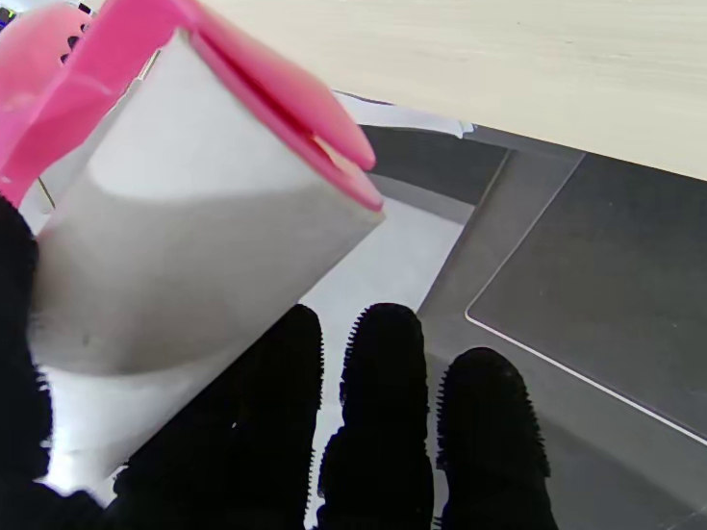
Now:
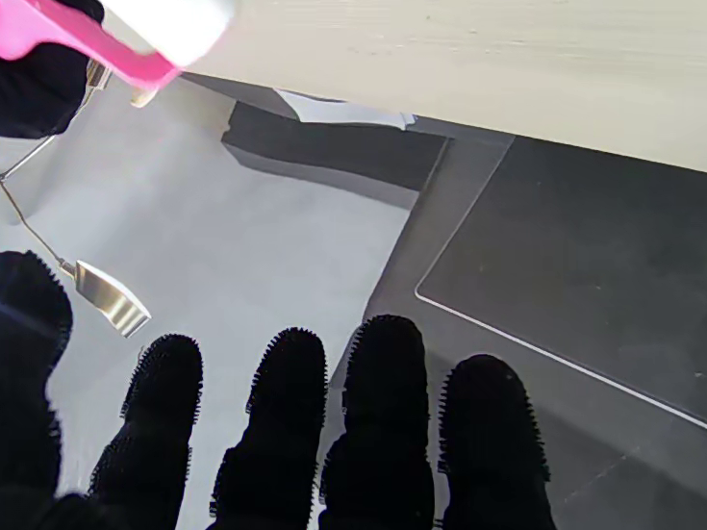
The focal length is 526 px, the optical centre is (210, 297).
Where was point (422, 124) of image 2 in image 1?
[481, 133]
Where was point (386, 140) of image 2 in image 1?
[441, 149]
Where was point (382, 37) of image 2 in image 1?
[456, 41]
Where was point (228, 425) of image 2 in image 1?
hidden
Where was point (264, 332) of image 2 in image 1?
hidden
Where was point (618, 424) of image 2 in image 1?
[688, 477]
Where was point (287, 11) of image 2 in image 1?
[351, 8]
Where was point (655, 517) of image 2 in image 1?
out of view
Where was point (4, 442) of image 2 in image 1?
on the gripper
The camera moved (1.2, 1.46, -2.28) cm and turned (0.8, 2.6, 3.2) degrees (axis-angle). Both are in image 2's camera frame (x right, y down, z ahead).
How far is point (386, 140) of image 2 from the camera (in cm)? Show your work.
Same point in image 1: (441, 149)
Lens distortion: small
Corrected for the turn = (441, 149) rotated by (-0.8, -2.6, -3.2) degrees = (404, 148)
Disparity in x = 404 - 386 = 18 px
Pixels from centre = 404 - 210 = 194 px
Depth = (focal length · move right - pixels from centre · move ahead) / disparity = (526 · 1.2 - 194 · (-2.28)) / 18 = (631.2 - (-442.32)) / 18 = 1073.52 / 18 = 59.6 cm
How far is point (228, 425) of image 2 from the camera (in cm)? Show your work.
Same point in image 1: hidden, so can't triangulate
Estimated depth ≈ 61.6 cm
